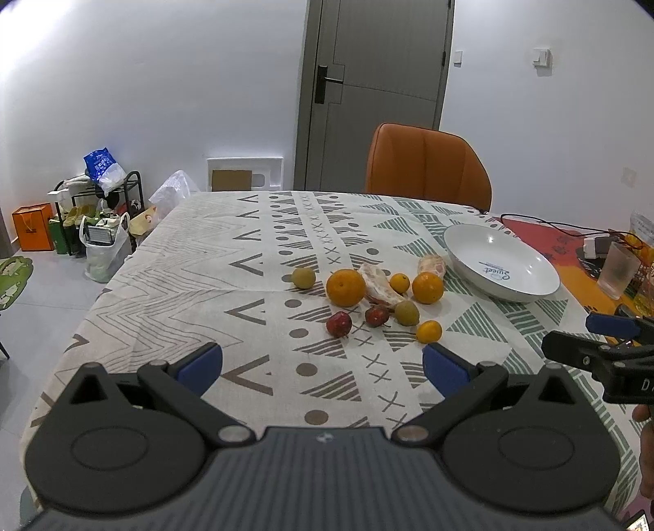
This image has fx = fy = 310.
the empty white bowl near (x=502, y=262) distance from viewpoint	457 mm
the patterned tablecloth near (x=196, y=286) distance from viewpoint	334 mm
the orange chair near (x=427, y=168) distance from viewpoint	924 mm
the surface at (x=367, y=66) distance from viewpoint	1465 mm
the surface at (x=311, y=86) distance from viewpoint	1503 mm
